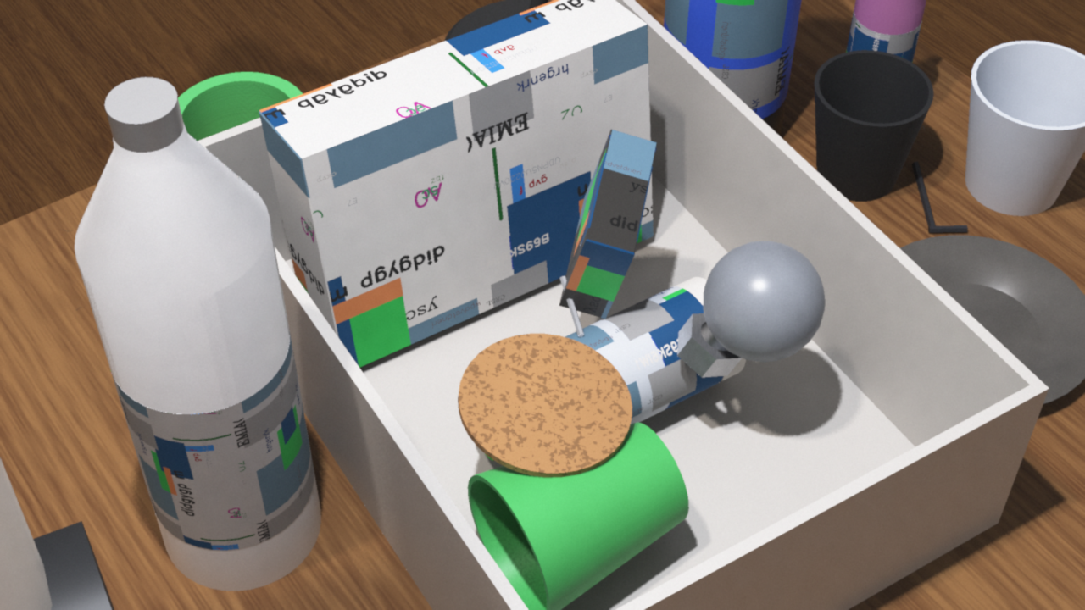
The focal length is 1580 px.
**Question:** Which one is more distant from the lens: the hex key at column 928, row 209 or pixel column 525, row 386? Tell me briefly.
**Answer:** The hex key at column 928, row 209, I'd say.

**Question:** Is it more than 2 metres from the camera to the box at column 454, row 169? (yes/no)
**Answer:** no

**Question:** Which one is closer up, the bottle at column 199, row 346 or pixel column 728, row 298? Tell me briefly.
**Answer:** The closer one is the bottle at column 199, row 346.

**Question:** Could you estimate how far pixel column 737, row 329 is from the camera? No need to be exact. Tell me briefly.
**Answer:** 0.85 metres from the camera.

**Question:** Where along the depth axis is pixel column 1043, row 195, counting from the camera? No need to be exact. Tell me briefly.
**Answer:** 1.05 metres.

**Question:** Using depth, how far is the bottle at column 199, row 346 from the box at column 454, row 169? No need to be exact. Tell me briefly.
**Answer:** That's roughly 0.24 metres.

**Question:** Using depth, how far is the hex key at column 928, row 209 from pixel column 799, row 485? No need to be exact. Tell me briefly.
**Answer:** Approximately 0.25 metres.

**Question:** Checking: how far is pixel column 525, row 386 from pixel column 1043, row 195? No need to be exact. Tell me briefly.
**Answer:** Looks like 0.41 metres.

